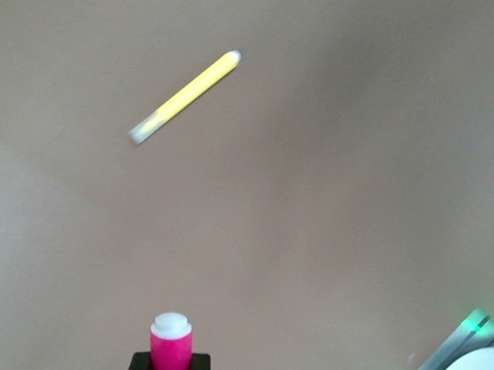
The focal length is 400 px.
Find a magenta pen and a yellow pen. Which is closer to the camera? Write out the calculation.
Magenta pen: at (171, 337), depth ≈ 14.3 cm
Yellow pen: at (208, 78), depth ≈ 40.1 cm
Comparison: 14.3 < 40.1
Closer to the camera: magenta pen
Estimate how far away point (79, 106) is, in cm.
40.5
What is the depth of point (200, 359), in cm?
15.1
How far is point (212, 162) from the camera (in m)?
0.437
